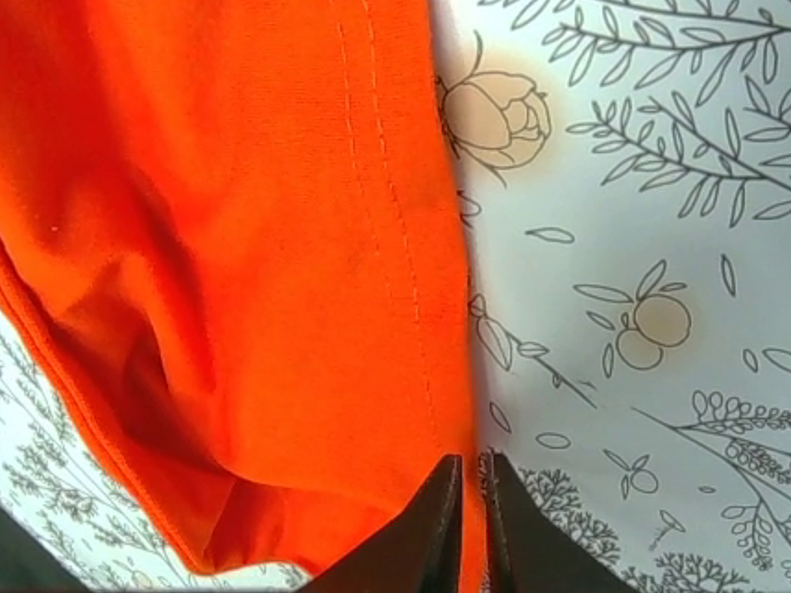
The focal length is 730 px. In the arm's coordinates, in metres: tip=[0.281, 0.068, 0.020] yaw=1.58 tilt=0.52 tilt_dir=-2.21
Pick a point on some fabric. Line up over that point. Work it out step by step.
Fabric: at (172, 135)
Where the gripper would land: (479, 459)
Error right in the picture ≈ -0.062 m
Error up in the picture ≈ 0.062 m
Picture right, in the arm's axes = (cos(yaw), sin(yaw)) = (cos(1.58), sin(1.58)) = (-0.009, 1.000)
Picture up, in the arm's axes = (-sin(yaw), cos(yaw)) = (-1.000, -0.009)
Move = error right × picture right + error up × picture up = -0.062 × (-0.009, 1.000) + 0.062 × (-1.000, -0.009) = (-0.061, -0.063) m
Target = tip + move = (0.281, 0.068) + (-0.061, -0.063) = (0.220, 0.005) m
Length of the move = √((-0.061)² + (-0.063)²) = 0.088 m
Lined up before moving (within 0.02 m)? 0.088 ≥ 0.02, so no
